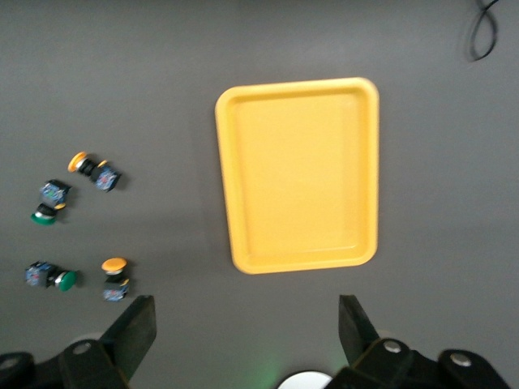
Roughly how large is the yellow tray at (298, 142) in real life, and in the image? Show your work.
Real size ~ 33.6 cm
Edges: (295, 83), (309, 269)
Size in pixels = sqrt((309 - 295)**2 + (269 - 83)**2) = 187 px
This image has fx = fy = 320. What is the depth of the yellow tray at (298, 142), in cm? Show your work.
Depth = focal length * real size / size in pixels = 320 * 33.6 / 187 = 57.5 cm
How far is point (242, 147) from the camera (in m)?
0.55
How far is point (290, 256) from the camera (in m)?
0.60
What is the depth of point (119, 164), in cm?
56.6
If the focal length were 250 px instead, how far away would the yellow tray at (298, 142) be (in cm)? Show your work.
Depth = focal length * real size / size in pixels = 250 * 33.6 / 187 = 44.9 cm
